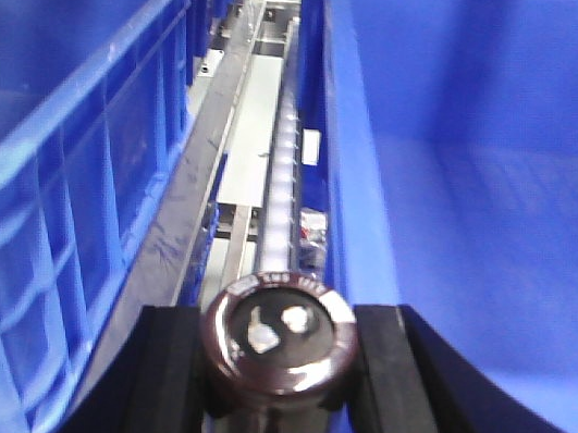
From where this photo was taken, how far away is the surface at (536, 16)?
49.3 centimeters
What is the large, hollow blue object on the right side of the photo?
It is a blue bin.
Could you tell me how far apart the surface at (285, 273) and the surface at (28, 286) really are?
19.1 centimeters
How far off is the dark maroon cylinder located at (278, 331) from whoever took this picture?
9.8 centimeters
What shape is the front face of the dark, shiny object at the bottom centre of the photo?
It is round.
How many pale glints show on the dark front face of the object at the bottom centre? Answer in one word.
Two
I'd like the distance from the camera to the surface at (285, 273).
10.8 centimeters
